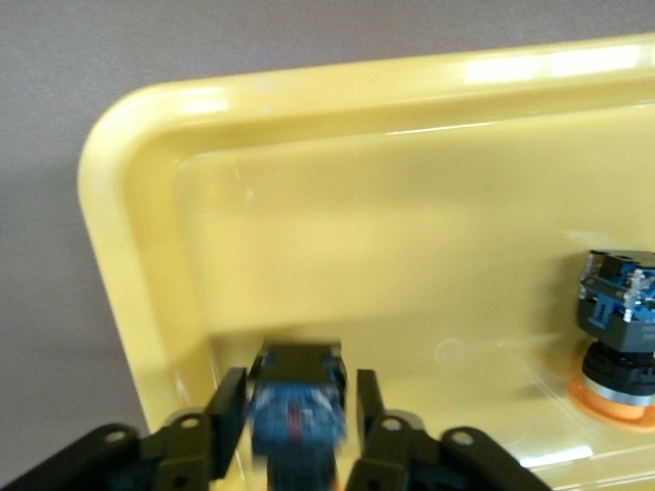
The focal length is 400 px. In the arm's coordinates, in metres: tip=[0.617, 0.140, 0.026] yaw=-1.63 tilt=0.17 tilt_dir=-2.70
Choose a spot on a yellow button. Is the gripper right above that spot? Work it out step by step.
Yellow button: at (297, 409)
Going straight down, the gripper lands at: (304, 391)
Offset right in the picture ~ -0.003 m
Offset up in the picture ~ 0.009 m, after correcting for the viewing angle (in raw pixels, the point is below the landing spot)
Picture right, in the arm's axes = (cos(yaw), sin(yaw)) = (cos(-1.63), sin(-1.63)) = (-0.059, -0.998)
Picture up, in the arm's axes = (-sin(yaw), cos(yaw)) = (0.998, -0.059)
Move = offset right * picture right + offset up * picture up = -0.003 * (-0.059, -0.998) + 0.009 * (0.998, -0.059) = (0.009, 0.002) m
Target = tip + move = (0.617, 0.140) + (0.009, 0.002) = (0.626, 0.142) m
Distance to move = sqrt(0.009**2 + 0.002**2) = 0.009 m
Lined up (within 0.02 m)? 0.009 < 0.02, so yes
